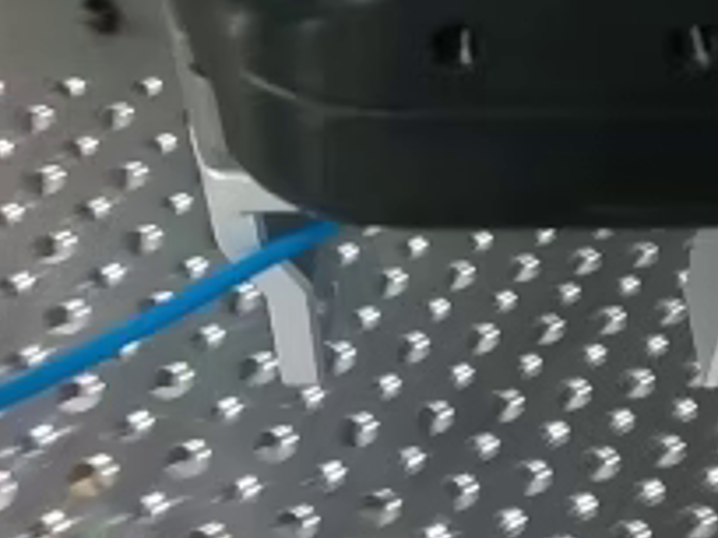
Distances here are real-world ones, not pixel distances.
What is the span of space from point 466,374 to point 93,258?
3.77 inches

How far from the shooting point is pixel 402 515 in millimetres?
244

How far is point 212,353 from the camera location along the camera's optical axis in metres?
0.256

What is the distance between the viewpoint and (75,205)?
27.1cm

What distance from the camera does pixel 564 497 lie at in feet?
0.840

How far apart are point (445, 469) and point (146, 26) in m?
0.152

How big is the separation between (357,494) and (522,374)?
5.8 cm

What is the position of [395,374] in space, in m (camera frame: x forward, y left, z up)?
(0.265, -0.009, -0.026)

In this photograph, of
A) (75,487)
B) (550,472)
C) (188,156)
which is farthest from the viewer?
(188,156)

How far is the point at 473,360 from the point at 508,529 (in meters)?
0.046

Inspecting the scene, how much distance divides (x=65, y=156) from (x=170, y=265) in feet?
0.134

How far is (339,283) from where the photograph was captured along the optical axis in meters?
0.276

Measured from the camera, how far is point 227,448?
243mm

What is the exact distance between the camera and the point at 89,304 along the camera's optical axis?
10.09 inches

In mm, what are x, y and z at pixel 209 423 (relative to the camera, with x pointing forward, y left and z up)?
(246, 34, -35)

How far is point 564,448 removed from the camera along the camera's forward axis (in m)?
0.264

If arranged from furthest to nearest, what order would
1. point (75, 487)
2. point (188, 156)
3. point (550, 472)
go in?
1. point (188, 156)
2. point (550, 472)
3. point (75, 487)

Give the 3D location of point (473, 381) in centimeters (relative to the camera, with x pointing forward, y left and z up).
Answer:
(26.9, -2.9, -2.9)

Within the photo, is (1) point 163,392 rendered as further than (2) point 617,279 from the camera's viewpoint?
No

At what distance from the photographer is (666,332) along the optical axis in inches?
11.55

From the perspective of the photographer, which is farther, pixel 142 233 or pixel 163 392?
pixel 142 233
